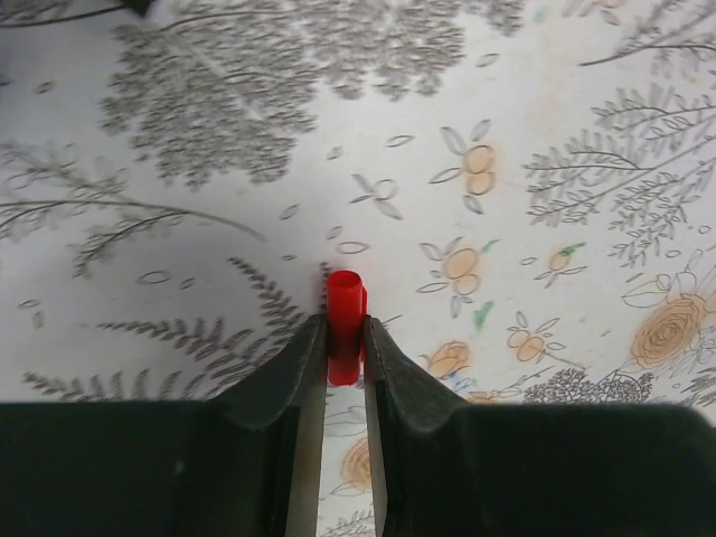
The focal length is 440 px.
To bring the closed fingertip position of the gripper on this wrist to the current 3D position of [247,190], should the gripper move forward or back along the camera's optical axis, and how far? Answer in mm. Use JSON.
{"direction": "back", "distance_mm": 27}

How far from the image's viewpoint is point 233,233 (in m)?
0.127

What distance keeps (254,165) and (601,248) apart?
135 millimetres

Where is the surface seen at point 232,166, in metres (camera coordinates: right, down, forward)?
(-0.032, -0.029, 0.118)

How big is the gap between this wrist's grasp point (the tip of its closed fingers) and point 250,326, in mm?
32

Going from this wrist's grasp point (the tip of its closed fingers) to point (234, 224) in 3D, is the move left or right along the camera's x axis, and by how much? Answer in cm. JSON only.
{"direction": "left", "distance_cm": 3.2}

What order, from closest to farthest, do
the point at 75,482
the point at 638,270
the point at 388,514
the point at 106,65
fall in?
the point at 75,482 < the point at 388,514 < the point at 106,65 < the point at 638,270

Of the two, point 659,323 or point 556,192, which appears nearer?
point 556,192

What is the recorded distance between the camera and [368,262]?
0.473ft

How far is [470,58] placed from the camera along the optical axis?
0.121 meters

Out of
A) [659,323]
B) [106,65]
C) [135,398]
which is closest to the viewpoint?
[106,65]

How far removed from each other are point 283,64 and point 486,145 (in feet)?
0.215

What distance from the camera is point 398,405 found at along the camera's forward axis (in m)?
0.073

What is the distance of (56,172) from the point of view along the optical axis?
0.108 m

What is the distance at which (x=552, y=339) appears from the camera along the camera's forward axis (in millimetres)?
187

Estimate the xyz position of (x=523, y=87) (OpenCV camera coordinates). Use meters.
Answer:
(0.052, -0.055, 0.130)

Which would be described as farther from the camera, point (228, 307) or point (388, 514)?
point (228, 307)

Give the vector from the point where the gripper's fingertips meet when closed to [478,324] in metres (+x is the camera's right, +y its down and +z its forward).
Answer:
(0.052, 0.002, 0.022)

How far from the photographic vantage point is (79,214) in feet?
0.373

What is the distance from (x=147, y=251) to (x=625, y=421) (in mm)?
120

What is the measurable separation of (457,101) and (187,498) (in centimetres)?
12.3

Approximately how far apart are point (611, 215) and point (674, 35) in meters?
0.059

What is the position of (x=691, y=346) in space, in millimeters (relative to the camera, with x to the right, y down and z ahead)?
(172, 37, 218)

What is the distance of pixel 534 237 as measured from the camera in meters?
0.158

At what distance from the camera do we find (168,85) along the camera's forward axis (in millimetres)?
105

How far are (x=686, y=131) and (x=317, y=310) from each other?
0.474ft

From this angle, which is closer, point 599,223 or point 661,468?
point 661,468
